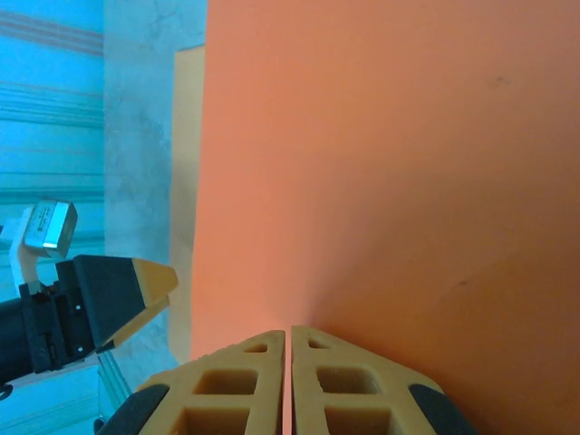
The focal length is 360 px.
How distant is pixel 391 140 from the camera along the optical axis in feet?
0.23

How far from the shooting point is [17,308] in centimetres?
24.0

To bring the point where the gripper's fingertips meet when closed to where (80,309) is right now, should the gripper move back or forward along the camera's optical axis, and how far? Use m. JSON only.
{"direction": "forward", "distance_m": 0.133}

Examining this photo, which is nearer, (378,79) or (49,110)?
(378,79)

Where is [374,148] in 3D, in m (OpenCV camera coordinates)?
(0.017, -0.014, 0.072)

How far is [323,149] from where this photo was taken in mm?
82

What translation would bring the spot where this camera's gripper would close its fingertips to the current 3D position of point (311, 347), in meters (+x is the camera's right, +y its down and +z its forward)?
(0.005, -0.003, -0.012)

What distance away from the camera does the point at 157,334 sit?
15.17 inches

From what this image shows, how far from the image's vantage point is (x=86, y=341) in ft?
0.73

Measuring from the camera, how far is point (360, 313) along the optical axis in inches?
3.04

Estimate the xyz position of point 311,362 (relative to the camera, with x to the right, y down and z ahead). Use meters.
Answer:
(0.005, 0.030, 0.072)

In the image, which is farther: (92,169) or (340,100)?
(92,169)

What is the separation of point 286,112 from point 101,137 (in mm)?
550

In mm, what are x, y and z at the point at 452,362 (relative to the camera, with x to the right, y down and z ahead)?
(29, 26, 62)

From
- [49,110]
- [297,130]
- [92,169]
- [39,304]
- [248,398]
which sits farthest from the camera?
[92,169]

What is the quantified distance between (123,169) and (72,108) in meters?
0.17

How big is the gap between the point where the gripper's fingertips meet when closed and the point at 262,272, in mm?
22

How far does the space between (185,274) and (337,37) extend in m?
0.28

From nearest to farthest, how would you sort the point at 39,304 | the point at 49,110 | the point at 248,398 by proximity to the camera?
1. the point at 248,398
2. the point at 39,304
3. the point at 49,110

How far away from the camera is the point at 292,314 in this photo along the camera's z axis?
0.313ft

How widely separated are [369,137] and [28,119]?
1.886 ft

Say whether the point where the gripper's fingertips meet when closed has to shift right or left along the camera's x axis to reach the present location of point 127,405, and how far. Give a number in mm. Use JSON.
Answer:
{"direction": "left", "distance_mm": 27}

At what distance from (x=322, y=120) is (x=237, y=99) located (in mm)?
38

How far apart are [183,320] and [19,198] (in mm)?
360

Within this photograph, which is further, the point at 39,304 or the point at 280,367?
the point at 39,304

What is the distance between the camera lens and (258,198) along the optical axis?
104mm

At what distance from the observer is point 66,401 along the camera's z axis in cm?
62.5
